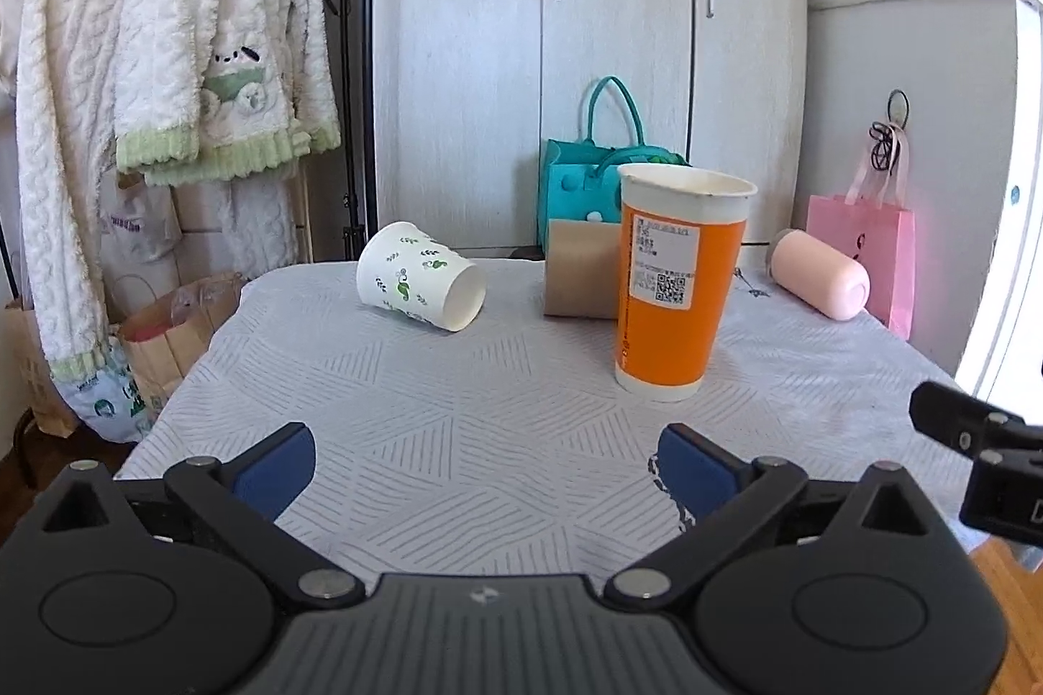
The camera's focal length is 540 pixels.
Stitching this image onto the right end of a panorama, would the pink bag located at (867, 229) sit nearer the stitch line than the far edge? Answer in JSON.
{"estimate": "no"}

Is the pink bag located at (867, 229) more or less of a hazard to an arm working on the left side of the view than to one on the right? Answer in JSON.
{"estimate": "less"}

